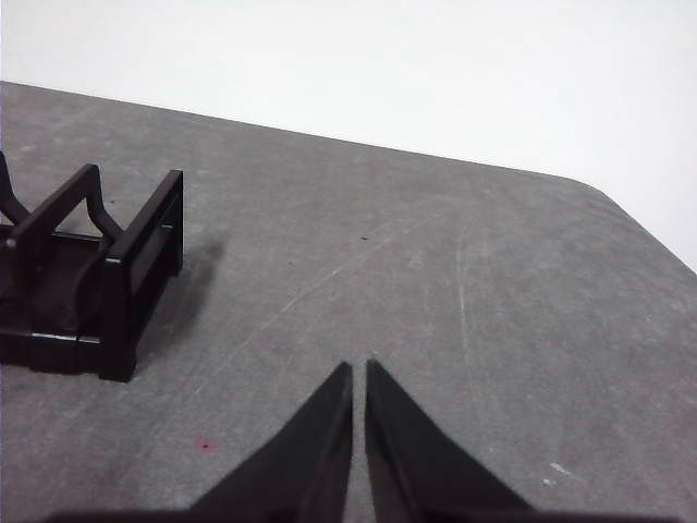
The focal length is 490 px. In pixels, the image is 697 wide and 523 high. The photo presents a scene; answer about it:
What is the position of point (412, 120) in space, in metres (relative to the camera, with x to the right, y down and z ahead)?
(0.077, -0.196, 0.689)

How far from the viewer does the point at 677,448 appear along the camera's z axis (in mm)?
304

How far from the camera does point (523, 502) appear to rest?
0.225 ft

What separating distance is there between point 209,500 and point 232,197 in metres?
0.43

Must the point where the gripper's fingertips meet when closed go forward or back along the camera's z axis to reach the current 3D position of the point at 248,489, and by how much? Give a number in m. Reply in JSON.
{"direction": "back", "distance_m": 0.053}

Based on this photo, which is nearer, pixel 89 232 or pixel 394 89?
pixel 89 232

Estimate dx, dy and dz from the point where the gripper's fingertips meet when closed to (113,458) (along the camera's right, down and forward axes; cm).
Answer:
(-11.4, 6.3, 10.7)

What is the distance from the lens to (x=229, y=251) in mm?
399

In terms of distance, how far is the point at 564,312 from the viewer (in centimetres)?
41.6

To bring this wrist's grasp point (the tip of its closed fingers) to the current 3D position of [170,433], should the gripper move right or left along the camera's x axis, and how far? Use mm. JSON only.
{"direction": "left", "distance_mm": 95}

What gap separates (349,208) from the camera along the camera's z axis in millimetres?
512

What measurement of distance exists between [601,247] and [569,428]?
310 millimetres

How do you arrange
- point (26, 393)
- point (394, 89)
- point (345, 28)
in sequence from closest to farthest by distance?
1. point (26, 393)
2. point (345, 28)
3. point (394, 89)

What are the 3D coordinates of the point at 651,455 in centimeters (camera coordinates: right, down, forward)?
(17.6, 11.7, 29.4)

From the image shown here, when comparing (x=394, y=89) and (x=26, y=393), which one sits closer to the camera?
(x=26, y=393)

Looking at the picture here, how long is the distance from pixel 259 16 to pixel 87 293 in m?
0.47

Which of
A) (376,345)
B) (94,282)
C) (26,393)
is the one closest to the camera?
(26,393)

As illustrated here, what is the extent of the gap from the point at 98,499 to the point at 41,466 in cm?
3.2

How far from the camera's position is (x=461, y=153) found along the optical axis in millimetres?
714

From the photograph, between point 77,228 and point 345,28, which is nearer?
point 77,228

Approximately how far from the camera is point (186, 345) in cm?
30.0

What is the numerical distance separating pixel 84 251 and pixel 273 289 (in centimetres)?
12.7

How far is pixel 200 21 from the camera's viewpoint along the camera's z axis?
617 millimetres

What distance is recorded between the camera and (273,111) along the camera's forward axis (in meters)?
0.68

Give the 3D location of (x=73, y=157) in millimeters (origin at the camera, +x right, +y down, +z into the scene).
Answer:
(-282, -102, 491)

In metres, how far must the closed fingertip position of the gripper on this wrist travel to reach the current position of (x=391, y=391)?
0.02

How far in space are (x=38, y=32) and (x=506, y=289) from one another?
0.65 metres
